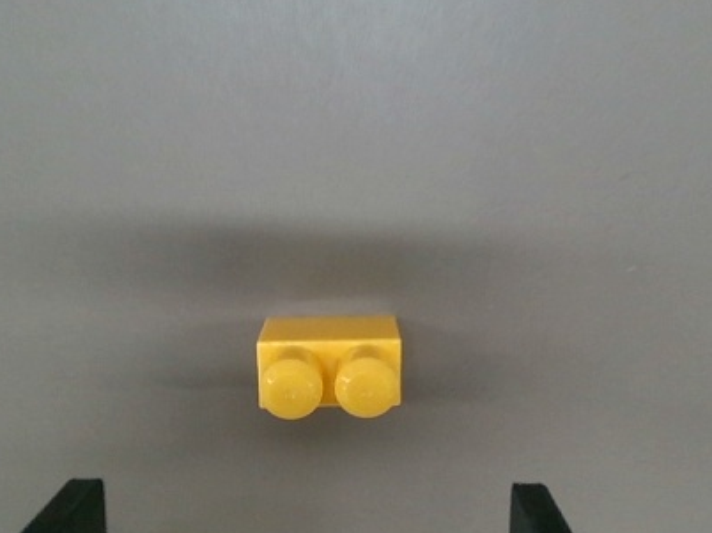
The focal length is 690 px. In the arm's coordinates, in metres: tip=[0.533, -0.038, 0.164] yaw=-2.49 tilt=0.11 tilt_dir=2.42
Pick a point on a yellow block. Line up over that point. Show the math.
Yellow block: at (330, 363)
Spot straight below the gripper: (325, 298)
Offset right in the picture ≈ 0.003 m
Offset up in the picture ≈ -0.020 m
Picture right, in the arm's axes = (cos(yaw), sin(yaw)) = (cos(-2.49), sin(-2.49)) = (-0.795, -0.606)
Picture up, in the arm's axes = (-sin(yaw), cos(yaw)) = (0.606, -0.795)
Move = offset right × picture right + offset up × picture up = 0.003 × (-0.795, -0.606) + (-0.020) × (0.606, -0.795) = (-0.015, 0.014) m
Goal = tip + move = (0.533, -0.038) + (-0.015, 0.014) = (0.518, -0.024) m
Length of the move = √((-0.015)² + 0.014²) = 0.021 m
Lined up before the move (within 0.02 m)? 0.021 ≥ 0.02, so no
